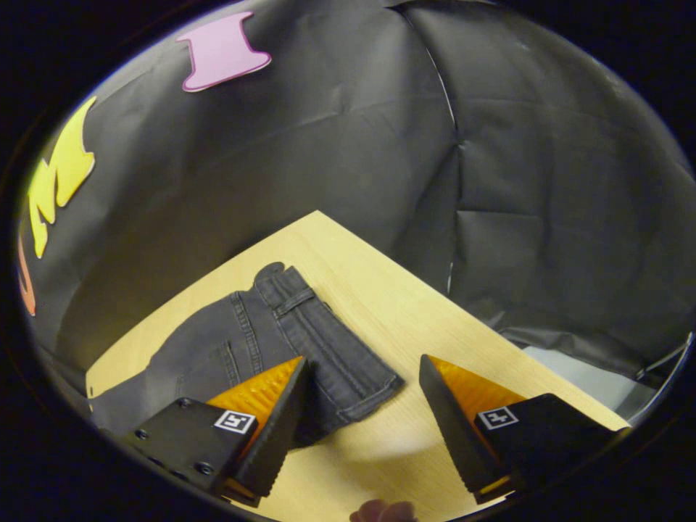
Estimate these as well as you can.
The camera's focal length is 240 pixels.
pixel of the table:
[404, 304]
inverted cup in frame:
false
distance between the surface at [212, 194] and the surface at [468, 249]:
72.8 centimeters
